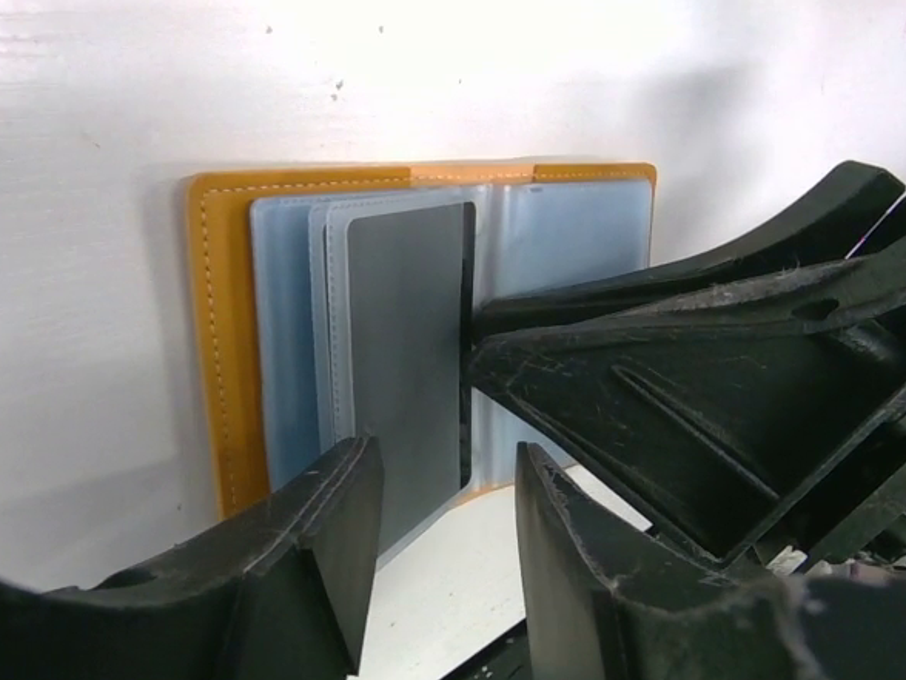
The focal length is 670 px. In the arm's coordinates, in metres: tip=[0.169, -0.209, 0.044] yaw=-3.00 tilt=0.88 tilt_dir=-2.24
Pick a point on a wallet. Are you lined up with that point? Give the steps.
Wallet: at (350, 258)
Going straight down, the gripper lands at: (378, 417)
Gap right in the picture ≈ -0.006 m
Gap up in the picture ≈ 0.040 m
Picture right, in the arm's axes = (cos(yaw), sin(yaw)) = (cos(-3.00), sin(-3.00)) = (-0.990, -0.141)
Picture up, in the arm's axes = (-sin(yaw), cos(yaw)) = (0.141, -0.990)
Move = gap right × picture right + gap up × picture up = -0.006 × (-0.990, -0.141) + 0.040 × (0.141, -0.990) = (0.012, -0.039) m
Goal = tip + move = (0.169, -0.209) + (0.012, -0.039) = (0.181, -0.248) m
Length of the move = √(0.012² + (-0.039)²) = 0.041 m
Lined up (within 0.02 m)? 0.041 ≥ 0.02, so no
